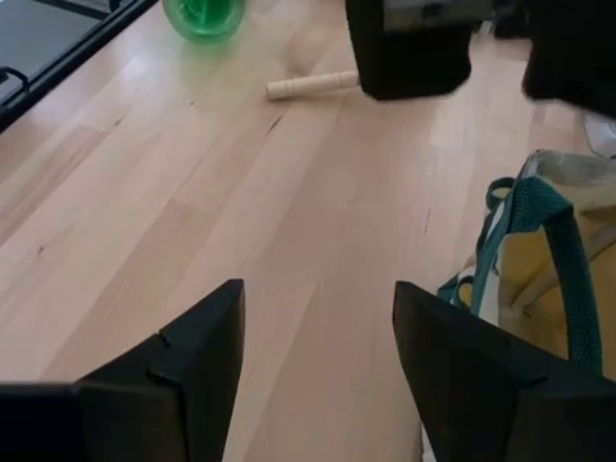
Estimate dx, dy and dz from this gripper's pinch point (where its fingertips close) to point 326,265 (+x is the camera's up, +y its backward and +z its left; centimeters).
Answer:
(-0.8, -21.5, -1.0)

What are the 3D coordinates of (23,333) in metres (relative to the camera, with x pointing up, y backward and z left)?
(-0.069, -0.270, 0.193)

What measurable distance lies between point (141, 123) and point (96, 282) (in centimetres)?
17.2

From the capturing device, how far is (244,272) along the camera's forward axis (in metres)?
0.314

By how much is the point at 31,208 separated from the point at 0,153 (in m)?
0.078

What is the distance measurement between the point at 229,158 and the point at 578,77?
0.292 meters

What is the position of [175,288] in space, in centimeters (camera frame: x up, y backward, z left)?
(-4.2, -30.0, 9.8)

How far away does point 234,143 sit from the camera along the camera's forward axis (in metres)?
0.390

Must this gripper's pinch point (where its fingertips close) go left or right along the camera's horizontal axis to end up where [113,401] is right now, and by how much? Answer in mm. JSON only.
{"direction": "left", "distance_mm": 23}

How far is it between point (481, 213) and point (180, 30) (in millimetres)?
364

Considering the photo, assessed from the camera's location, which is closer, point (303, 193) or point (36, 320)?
point (36, 320)

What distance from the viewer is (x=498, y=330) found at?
78mm

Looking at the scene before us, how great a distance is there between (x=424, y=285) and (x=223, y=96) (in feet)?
0.894

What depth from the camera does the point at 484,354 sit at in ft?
0.225

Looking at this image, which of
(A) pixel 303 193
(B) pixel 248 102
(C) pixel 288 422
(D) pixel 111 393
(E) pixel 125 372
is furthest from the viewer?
(B) pixel 248 102

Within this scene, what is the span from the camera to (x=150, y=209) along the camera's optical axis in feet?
1.107

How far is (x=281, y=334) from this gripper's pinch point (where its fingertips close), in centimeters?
18.9

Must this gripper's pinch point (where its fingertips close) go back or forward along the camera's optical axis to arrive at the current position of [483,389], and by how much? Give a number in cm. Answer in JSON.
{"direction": "back", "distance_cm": 4.1}

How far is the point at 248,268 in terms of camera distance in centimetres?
31.6

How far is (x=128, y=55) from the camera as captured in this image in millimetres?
453

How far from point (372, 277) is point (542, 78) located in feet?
0.672

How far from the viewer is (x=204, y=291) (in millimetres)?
302

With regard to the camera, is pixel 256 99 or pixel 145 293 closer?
pixel 145 293

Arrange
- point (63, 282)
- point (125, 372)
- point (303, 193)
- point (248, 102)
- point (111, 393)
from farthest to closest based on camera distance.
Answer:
point (248, 102) → point (303, 193) → point (63, 282) → point (125, 372) → point (111, 393)

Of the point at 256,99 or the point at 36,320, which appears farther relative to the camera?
the point at 256,99

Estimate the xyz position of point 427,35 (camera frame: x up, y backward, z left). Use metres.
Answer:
(0.063, -0.135, -0.038)

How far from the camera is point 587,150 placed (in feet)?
1.415
